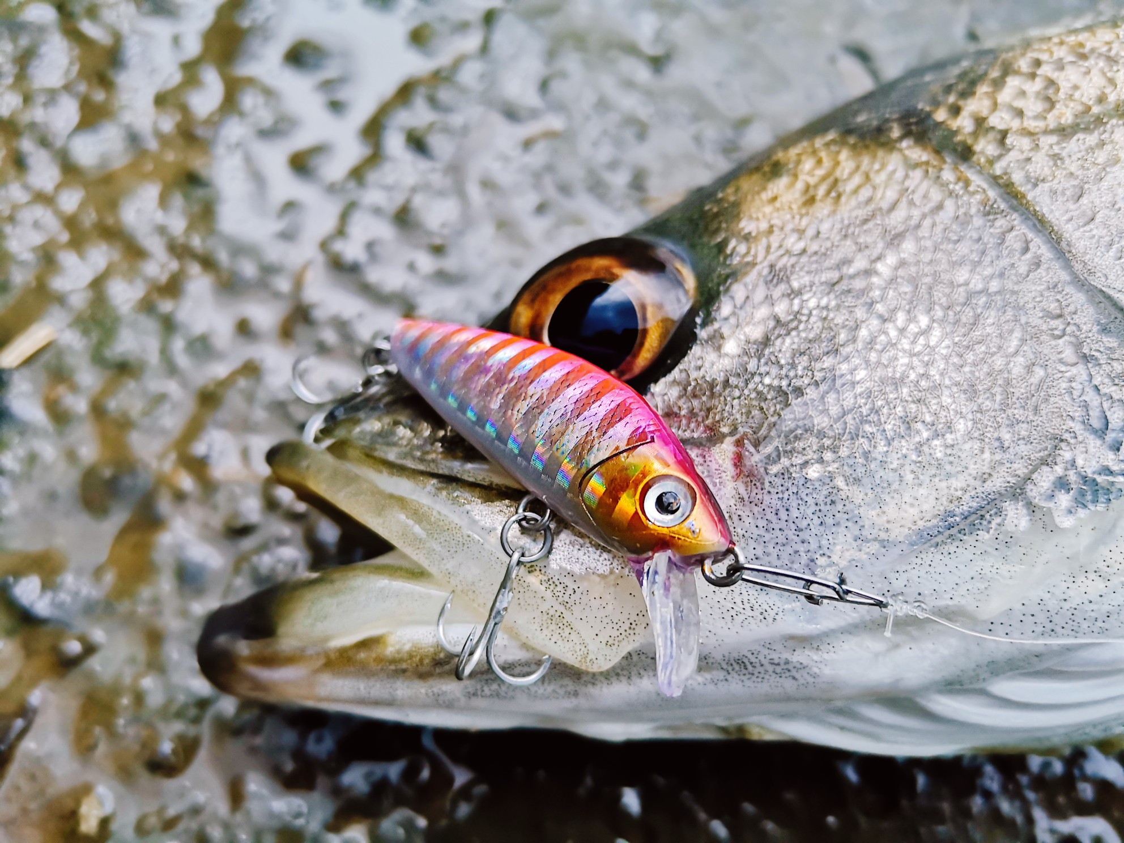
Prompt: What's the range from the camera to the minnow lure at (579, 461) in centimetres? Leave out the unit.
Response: 12.9

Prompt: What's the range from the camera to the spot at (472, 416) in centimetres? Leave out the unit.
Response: 14.0

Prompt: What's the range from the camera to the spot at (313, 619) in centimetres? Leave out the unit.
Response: 14.7

